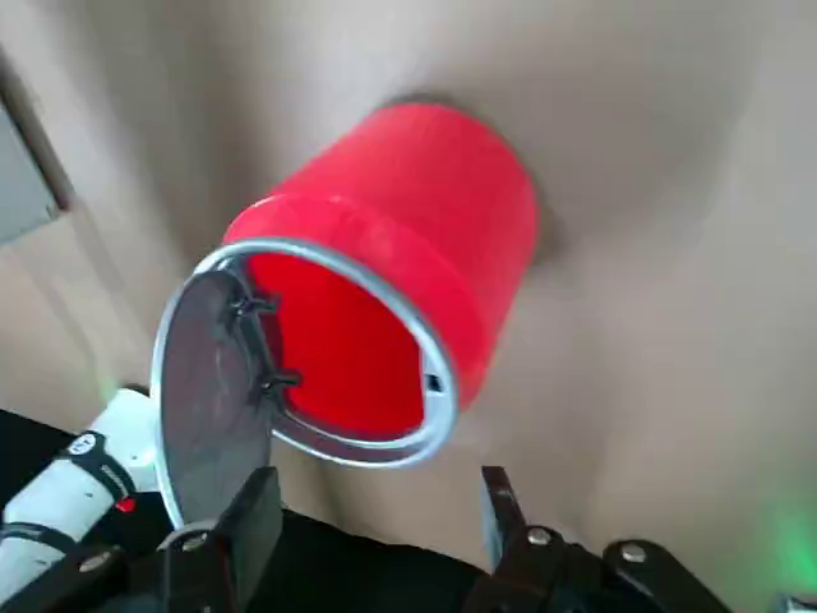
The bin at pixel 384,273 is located 0.105 m from the end effector's fingertips.
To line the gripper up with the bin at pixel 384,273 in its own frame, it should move 0.004 m to the left and 0.062 m up.
